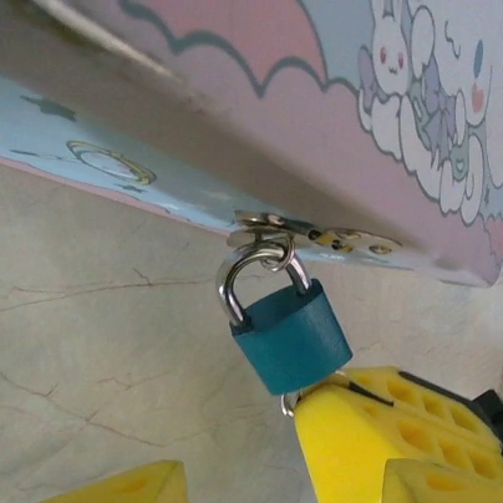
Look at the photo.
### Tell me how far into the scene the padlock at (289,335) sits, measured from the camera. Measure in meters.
about 0.117 m

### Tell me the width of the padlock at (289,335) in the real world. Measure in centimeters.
about 2.5 cm

